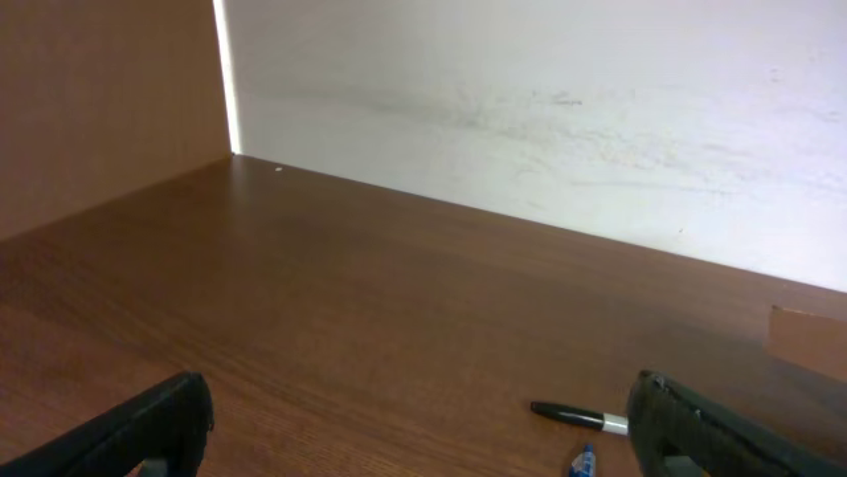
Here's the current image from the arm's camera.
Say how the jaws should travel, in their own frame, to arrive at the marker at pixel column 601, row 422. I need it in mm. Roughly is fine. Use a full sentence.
Relative to the gripper's fingertips, the marker at pixel column 601, row 422 is positioned 128mm right, 180mm down and 147mm forward.
